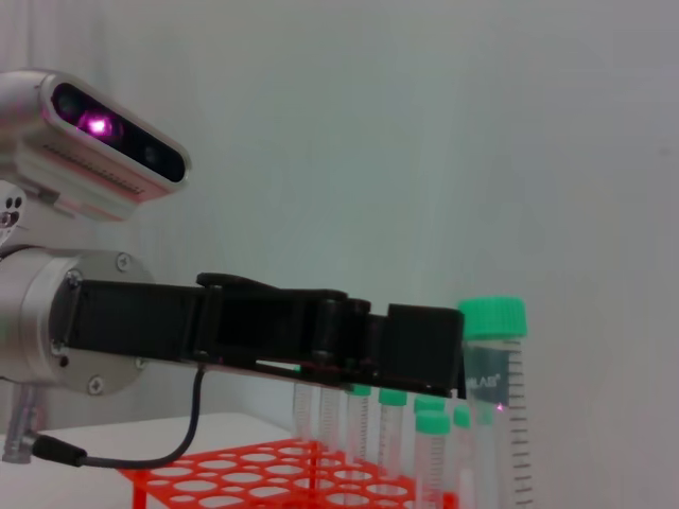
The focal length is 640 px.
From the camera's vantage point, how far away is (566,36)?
522 mm

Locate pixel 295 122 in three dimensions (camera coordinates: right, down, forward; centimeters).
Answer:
(-6.2, -16.2, 77.6)

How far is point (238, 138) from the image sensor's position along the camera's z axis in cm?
86.4

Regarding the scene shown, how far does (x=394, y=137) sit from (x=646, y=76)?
252 millimetres

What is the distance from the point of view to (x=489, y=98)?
57.5 centimetres

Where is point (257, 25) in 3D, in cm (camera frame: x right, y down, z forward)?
(-11.6, -29.9, 83.9)

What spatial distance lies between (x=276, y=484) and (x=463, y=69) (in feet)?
1.298

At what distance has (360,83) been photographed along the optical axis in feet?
2.293

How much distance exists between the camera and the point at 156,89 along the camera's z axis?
1.040 meters

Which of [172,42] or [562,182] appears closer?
[562,182]

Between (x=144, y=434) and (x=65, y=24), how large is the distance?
33.75 inches

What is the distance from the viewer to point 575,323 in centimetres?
50.9

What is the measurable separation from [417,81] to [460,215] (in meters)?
0.148

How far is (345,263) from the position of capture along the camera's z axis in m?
0.705

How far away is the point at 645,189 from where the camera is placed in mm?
472

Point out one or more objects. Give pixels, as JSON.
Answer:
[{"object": "tube", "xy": [495, 393]}]

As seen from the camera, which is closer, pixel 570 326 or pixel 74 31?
pixel 570 326

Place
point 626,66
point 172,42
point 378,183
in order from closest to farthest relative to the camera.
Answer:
point 626,66 < point 378,183 < point 172,42
